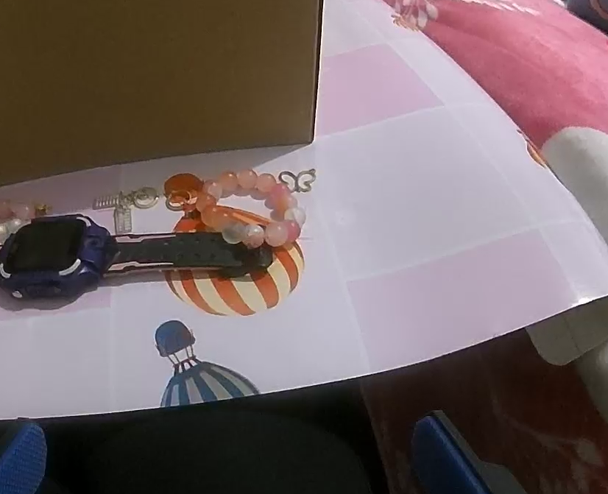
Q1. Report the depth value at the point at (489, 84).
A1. 0.304 m

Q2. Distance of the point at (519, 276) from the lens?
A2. 0.180 m

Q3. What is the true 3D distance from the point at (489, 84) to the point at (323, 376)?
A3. 0.257 m

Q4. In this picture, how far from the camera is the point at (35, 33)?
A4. 0.163 m

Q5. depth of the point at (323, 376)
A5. 0.163 m

